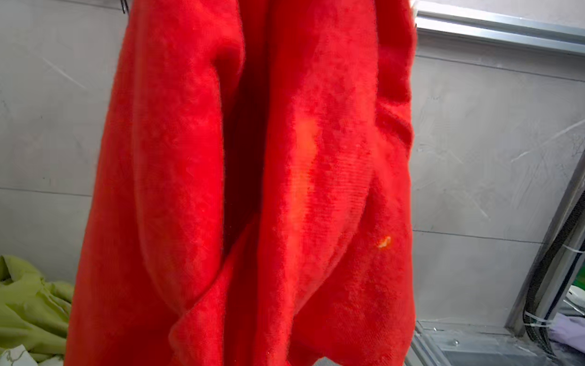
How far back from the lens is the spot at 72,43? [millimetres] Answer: Around 369 mm.
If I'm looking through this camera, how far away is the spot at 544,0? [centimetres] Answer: 49.4 cm or so.
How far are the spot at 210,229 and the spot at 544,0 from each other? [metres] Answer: Around 0.607 m, point to point.
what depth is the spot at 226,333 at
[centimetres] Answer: Close to 6.6 cm.
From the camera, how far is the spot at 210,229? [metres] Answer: The depth is 0.067 m.
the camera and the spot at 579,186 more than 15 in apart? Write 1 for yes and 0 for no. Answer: 1
